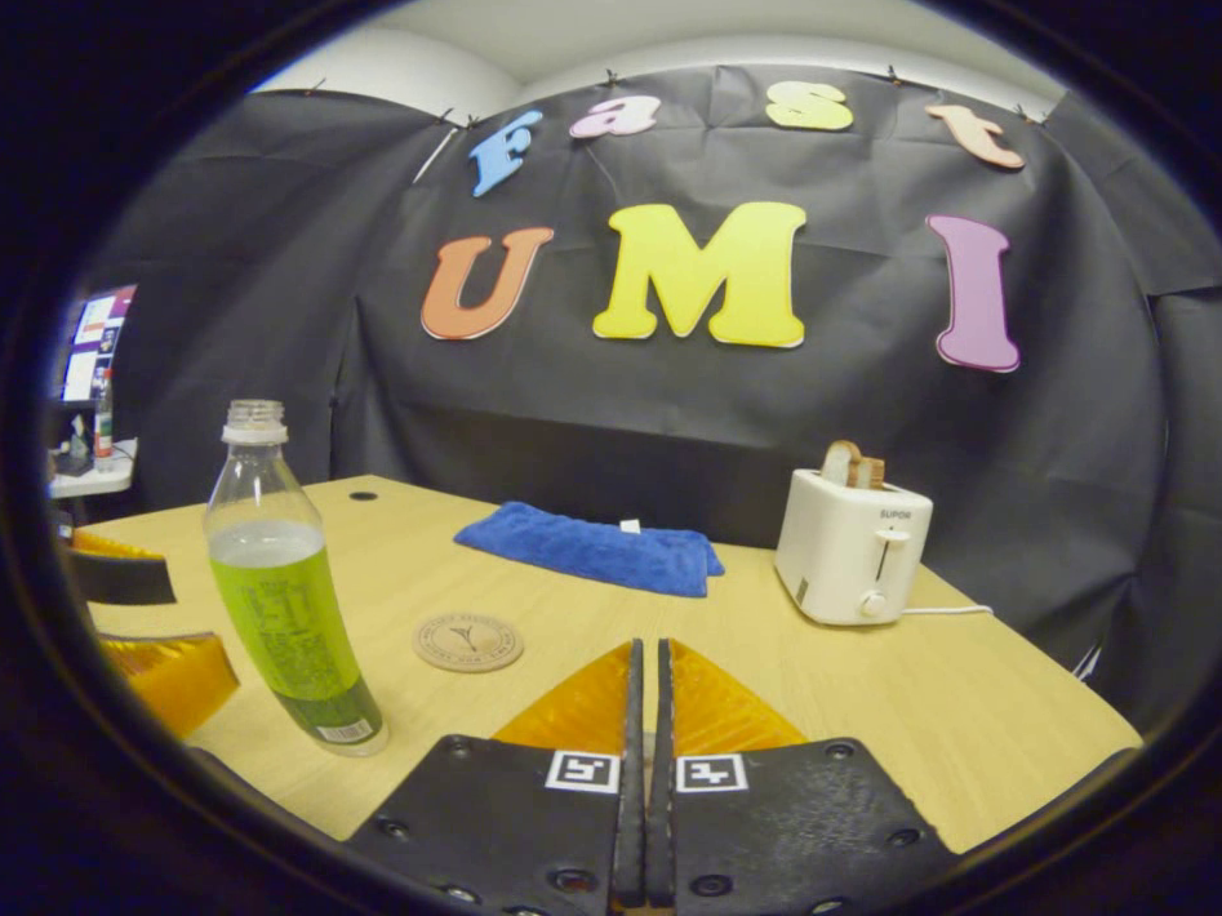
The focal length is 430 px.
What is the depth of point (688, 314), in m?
0.68
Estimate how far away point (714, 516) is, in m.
0.72
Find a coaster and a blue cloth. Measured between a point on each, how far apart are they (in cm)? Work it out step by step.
Coaster: at (467, 641), depth ≈ 29.6 cm
Blue cloth: at (592, 548), depth ≈ 54.1 cm
Gap across the image ≈ 8.8 cm
Depth gap = 54.1 − 29.6 = 24.5 cm
Distance = √(gap across the image² + depth gap²) = √(8.8² + 24.5²) = 26.0 cm
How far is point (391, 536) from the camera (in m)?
0.51
